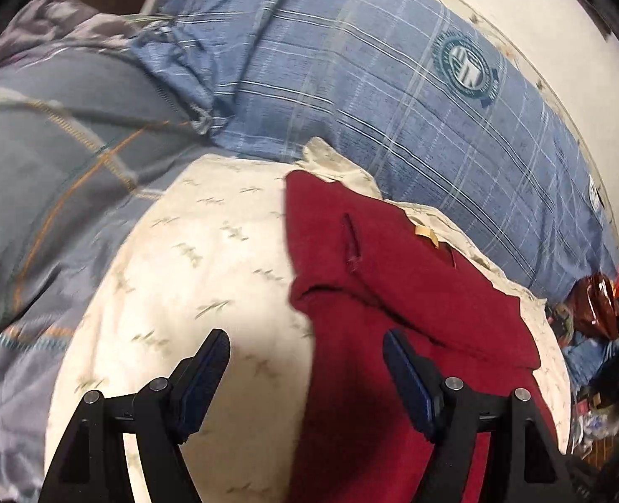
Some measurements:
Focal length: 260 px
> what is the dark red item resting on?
it's lying on cream fabric with a small leafy print.
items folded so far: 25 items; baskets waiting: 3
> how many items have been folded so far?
25 items
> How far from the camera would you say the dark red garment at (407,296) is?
I'd estimate 22.3 centimeters.
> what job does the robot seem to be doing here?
handling or folding clothes
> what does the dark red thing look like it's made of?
soft fabric
